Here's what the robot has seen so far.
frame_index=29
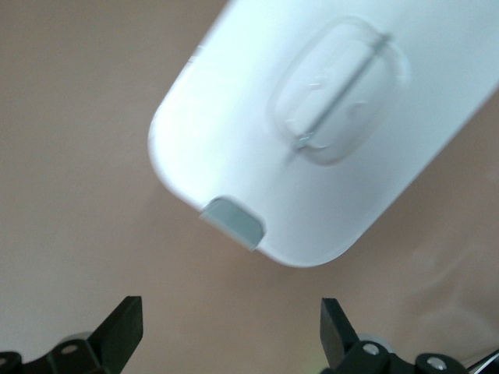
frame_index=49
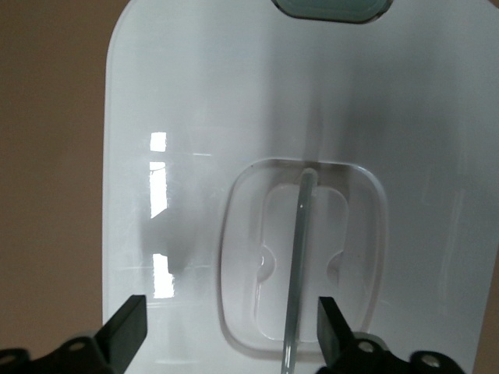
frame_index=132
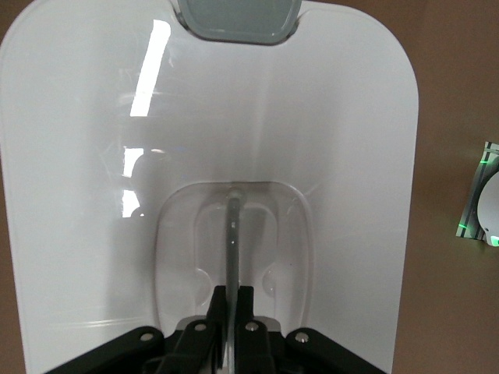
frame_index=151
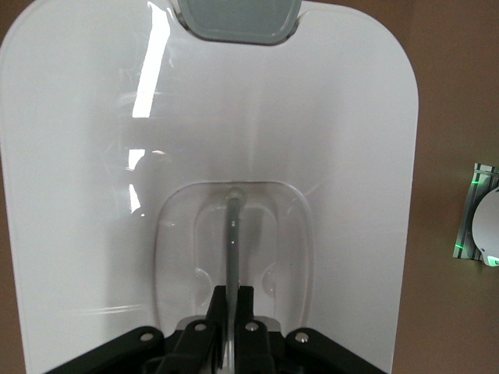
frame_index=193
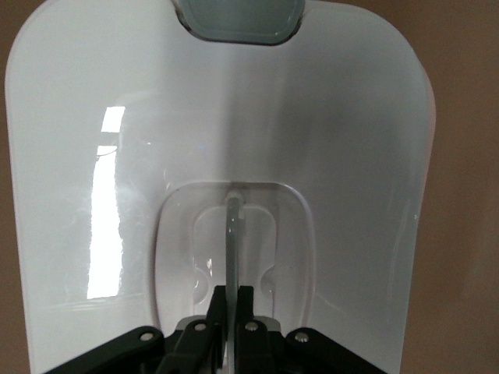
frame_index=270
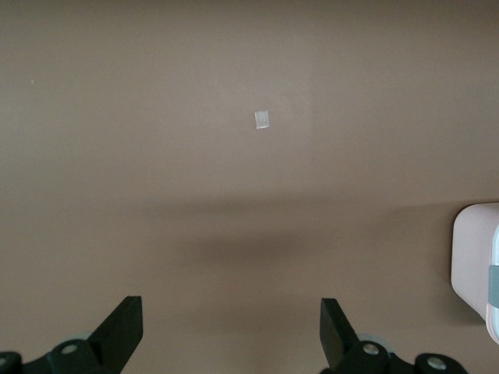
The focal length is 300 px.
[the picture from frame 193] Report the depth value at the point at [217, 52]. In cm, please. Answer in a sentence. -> Measured from the camera, the point at [217, 52] is 18.7 cm away.
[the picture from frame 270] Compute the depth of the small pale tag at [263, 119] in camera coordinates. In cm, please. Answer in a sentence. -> The camera is separated from the small pale tag at [263, 119] by 53.4 cm.
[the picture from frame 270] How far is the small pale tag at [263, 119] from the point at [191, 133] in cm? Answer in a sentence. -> In the real scene, the small pale tag at [263, 119] and the point at [191, 133] are separated by 13.3 cm, point to point.
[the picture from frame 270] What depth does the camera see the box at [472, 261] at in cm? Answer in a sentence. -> The camera sees the box at [472, 261] at a depth of 51.0 cm.
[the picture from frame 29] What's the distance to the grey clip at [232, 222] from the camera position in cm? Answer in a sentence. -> The distance between the lens and the grey clip at [232, 222] is 29.8 cm.
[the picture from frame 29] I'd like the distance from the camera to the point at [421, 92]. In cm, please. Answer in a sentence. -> The z-distance from the camera to the point at [421, 92] is 29.5 cm.
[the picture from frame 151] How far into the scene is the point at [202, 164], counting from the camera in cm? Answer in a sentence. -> The point at [202, 164] lies at roughly 18.8 cm from the camera.
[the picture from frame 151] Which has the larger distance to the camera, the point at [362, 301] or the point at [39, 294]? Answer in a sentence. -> Measured from the camera, the farther of the point at [362, 301] and the point at [39, 294] is the point at [362, 301].
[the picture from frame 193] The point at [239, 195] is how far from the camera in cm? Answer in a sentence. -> From where the picture was taken, the point at [239, 195] is about 20.1 cm away.
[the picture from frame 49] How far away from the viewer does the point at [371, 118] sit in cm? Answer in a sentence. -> From where the picture was taken, the point at [371, 118] is about 19.2 cm away.
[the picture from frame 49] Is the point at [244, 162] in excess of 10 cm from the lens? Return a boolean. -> True
